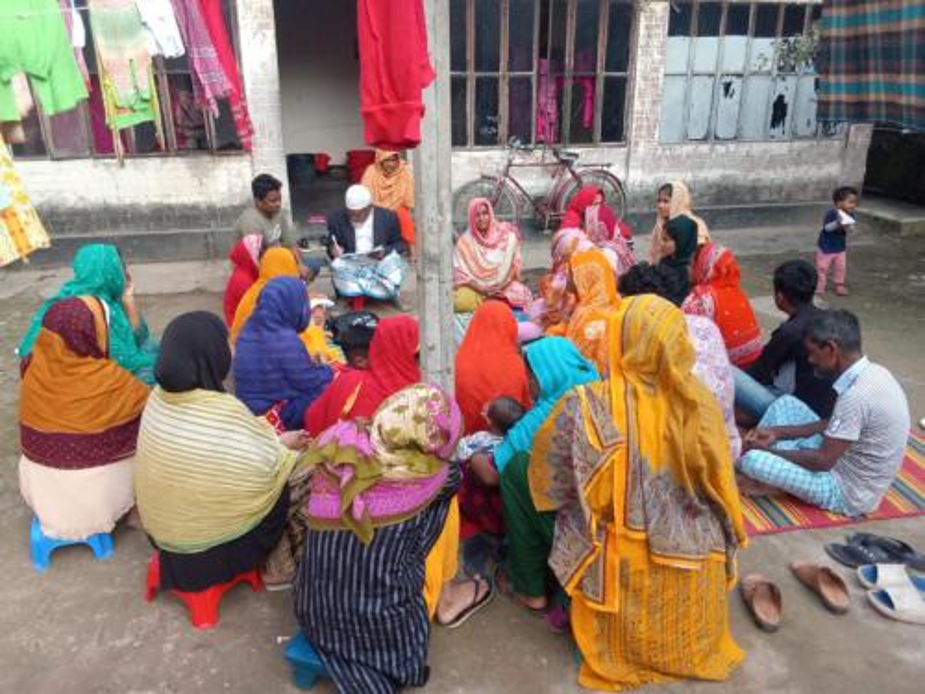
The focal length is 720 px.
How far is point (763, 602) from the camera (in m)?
2.760
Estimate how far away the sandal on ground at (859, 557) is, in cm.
305.1
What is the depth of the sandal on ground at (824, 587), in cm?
285.5
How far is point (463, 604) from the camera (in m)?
2.814
